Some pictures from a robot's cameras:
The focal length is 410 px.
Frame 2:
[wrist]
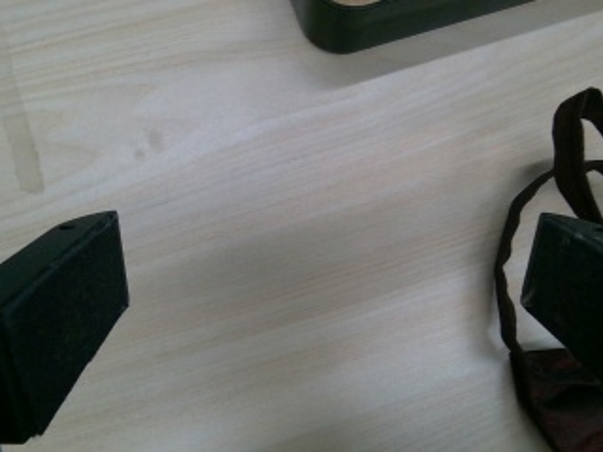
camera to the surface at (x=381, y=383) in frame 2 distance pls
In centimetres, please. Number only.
15.6
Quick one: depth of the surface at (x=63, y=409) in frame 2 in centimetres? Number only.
14.4
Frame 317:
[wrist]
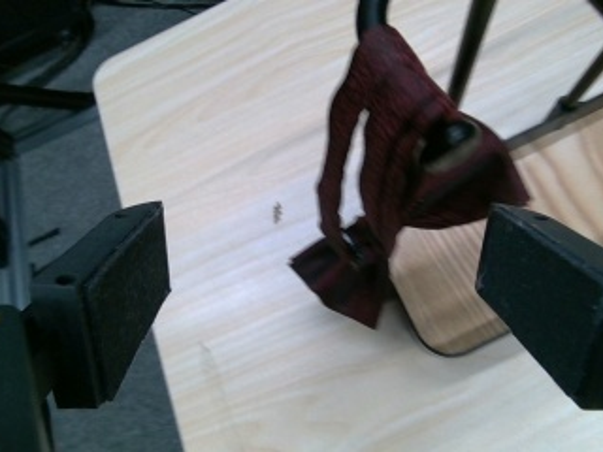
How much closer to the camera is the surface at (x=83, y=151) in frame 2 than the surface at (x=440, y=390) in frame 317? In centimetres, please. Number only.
7.1
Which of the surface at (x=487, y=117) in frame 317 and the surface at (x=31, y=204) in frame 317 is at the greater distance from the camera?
surface at (x=31, y=204) in frame 317
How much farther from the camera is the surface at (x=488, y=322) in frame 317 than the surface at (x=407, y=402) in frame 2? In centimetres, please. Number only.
7.8
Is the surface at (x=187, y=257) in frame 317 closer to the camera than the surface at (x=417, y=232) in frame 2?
nope
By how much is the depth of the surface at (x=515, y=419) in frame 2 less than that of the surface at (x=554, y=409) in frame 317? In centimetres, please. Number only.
6.1
